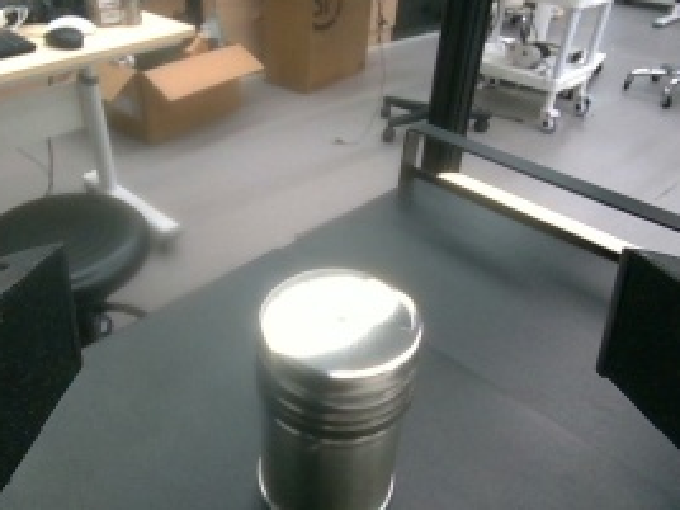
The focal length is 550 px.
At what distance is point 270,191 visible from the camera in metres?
1.93

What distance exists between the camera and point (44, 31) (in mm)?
1187

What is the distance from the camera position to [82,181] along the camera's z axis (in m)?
1.91

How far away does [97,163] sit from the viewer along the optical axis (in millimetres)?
1650

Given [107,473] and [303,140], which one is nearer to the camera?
[107,473]

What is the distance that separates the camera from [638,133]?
2.51m

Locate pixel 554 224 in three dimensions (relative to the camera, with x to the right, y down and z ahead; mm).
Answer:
(116, -17, 315)

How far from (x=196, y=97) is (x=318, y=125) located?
0.54m

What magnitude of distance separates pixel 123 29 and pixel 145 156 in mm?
874

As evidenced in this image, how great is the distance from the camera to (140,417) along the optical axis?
196 millimetres

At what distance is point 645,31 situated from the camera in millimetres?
3876

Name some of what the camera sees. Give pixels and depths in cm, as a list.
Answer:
- black shelf [529, 323]: 25.7 cm
- steel canister [336, 404]: 12.4 cm

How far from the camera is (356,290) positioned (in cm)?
13.9

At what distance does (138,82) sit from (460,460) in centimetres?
209.3

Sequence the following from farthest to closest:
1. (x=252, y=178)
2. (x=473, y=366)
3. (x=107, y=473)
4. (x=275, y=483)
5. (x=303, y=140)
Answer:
(x=303, y=140) → (x=252, y=178) → (x=473, y=366) → (x=107, y=473) → (x=275, y=483)

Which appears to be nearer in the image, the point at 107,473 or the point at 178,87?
the point at 107,473

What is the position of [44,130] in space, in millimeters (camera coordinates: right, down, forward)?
(-860, -362, 1514)

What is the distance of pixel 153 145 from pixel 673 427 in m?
2.25
